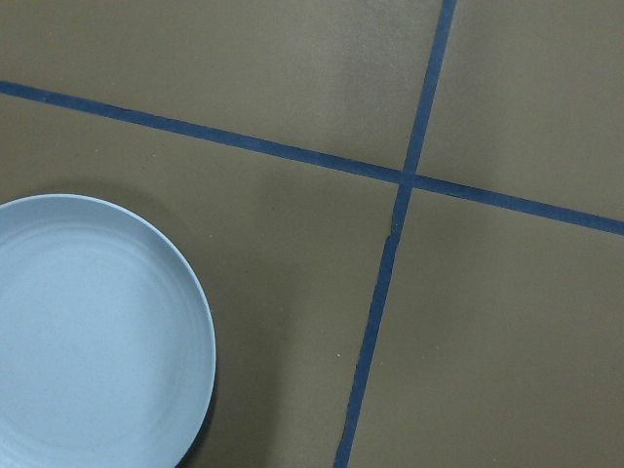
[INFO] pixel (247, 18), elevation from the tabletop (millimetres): 0
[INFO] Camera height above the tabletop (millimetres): 341
